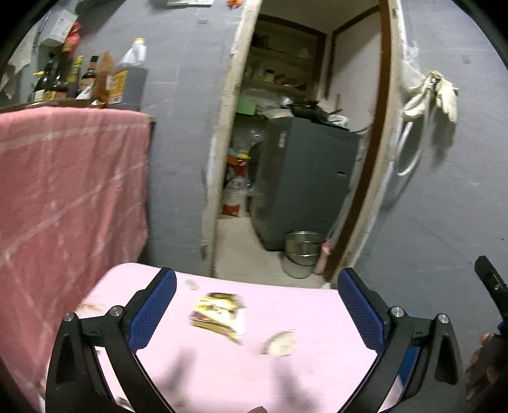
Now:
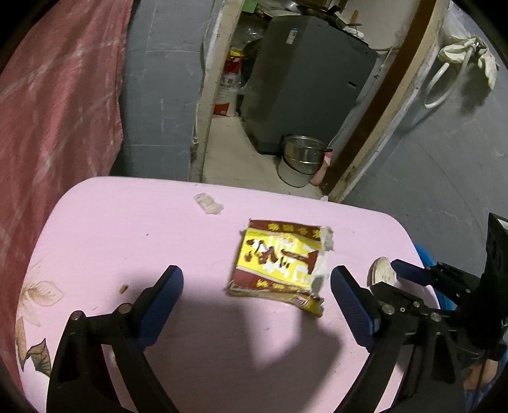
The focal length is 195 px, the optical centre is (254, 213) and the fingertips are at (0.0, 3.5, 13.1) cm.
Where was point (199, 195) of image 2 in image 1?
[187, 280]
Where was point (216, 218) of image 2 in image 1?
[194, 292]
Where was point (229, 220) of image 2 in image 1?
[201, 293]
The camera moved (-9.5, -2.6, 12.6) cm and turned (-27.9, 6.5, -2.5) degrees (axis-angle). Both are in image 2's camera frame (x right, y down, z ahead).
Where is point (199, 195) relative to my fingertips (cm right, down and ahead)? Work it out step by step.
In image 1: (187, 280)
Lens distortion: too large to triangulate
Depth by eye ~ 16.2 cm
Right of the camera ~ -4.8 cm
Down from the camera ~ -1.6 cm
Offset = (right, down, depth) - fingertips = (-4.8, -1.6, 16.2) - (0.0, 3.5, 13.1) = (-4.8, -5.1, 3.1) cm
Between the fingers? no
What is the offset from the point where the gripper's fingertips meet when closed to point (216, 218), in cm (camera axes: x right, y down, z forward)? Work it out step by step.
In image 1: (194, 292)
Lens distortion: too large to triangulate
Depth by eye ~ 15.4 cm
Right of the camera = (x - centre x) * depth / focal length = (216 - 254) * 15.4 / 195 = -3.0 cm
Down from the camera = (y - centre y) * depth / focal length = (218 - 213) * 15.4 / 195 = 0.4 cm
Offset = (right, down, depth) - fingertips = (-3.0, 0.4, 15.4) - (0.0, 3.5, 13.1) = (-3.0, -3.1, 2.3) cm
Between the fingers? no
